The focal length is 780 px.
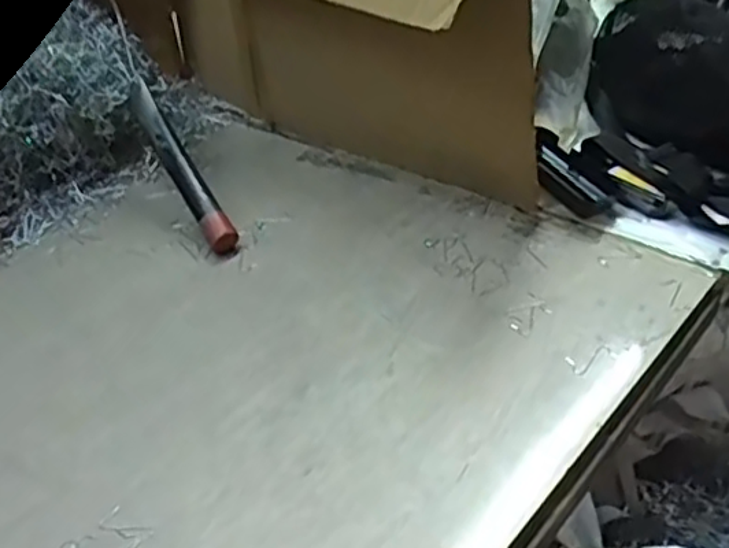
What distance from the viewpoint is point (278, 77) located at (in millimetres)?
840

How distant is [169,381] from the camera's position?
0.567 m

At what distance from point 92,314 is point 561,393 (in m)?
0.382

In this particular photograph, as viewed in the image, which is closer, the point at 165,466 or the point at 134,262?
the point at 165,466

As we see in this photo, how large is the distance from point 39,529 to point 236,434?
131mm

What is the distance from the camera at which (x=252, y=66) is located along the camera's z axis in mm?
872

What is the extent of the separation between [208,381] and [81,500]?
0.116m

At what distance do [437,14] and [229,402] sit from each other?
0.308 m

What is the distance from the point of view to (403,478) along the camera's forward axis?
0.476m

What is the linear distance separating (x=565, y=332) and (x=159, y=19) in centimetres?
68.3

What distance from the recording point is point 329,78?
0.760m

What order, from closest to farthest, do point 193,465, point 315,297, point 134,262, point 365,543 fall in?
point 365,543 < point 193,465 < point 315,297 < point 134,262

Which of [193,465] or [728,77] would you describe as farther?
[728,77]

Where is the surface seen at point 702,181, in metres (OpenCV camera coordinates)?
(0.305, -0.083, 0.703)

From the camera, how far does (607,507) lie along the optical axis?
0.628 m

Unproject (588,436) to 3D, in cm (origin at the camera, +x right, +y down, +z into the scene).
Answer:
(14.2, 10.3, 49.2)

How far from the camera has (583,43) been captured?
2.598 ft

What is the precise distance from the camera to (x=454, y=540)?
17.22 inches

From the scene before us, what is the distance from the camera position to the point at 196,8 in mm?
919

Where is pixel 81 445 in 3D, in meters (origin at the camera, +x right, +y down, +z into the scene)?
(-0.192, 0.116, 0.527)

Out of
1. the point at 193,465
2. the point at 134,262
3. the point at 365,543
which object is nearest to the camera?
the point at 365,543

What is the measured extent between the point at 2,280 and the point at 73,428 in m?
0.224

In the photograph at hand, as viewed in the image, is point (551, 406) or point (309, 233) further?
point (309, 233)
